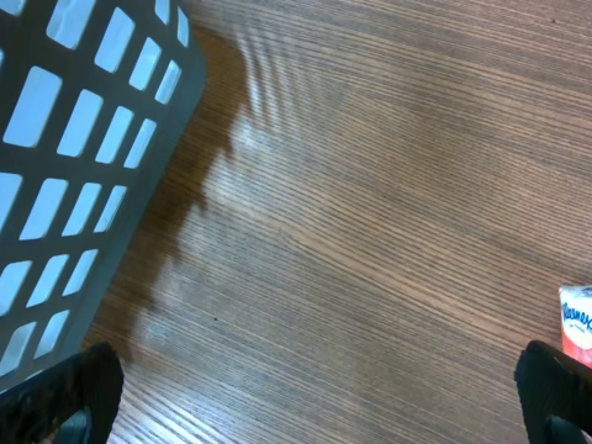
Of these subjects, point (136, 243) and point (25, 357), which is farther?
point (136, 243)

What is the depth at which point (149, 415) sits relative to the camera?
0.259 m

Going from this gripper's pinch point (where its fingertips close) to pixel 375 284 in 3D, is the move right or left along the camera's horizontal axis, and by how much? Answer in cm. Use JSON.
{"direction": "right", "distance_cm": 4.1}

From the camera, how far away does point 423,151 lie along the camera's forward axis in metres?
0.225

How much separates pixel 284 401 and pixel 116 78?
0.192 meters

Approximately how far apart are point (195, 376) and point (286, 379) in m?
0.059

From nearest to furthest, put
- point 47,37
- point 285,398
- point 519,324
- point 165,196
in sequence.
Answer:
point 47,37, point 519,324, point 285,398, point 165,196

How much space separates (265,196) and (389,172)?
7.5 centimetres

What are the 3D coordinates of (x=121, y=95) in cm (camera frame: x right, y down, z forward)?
(-7.4, -5.4, 17.5)

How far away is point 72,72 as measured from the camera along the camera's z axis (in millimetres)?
145

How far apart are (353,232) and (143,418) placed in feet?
0.587

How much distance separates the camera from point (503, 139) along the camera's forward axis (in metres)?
0.215

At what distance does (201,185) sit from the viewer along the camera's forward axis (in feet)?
0.840

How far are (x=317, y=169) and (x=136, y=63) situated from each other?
0.360ft

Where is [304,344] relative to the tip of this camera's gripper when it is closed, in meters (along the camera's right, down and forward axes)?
(0.000, 0.039, 0.143)

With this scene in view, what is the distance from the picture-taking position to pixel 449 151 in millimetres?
222

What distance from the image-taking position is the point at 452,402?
0.713 ft

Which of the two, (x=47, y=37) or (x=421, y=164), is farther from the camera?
(x=421, y=164)

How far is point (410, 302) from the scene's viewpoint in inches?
8.84

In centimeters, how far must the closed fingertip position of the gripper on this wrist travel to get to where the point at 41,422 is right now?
5.5

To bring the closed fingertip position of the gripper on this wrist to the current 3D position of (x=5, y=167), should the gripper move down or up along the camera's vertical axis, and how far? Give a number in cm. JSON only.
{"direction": "up", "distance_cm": 5.2}

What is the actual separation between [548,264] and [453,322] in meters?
0.060

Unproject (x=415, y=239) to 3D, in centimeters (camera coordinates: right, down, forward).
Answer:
(6.8, 1.0, 22.5)

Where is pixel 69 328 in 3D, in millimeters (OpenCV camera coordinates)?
(-126, 60, 232)

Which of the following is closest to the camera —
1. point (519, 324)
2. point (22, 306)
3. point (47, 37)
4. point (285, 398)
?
point (47, 37)

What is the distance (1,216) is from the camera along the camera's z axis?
0.146m

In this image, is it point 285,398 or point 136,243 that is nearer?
point 285,398
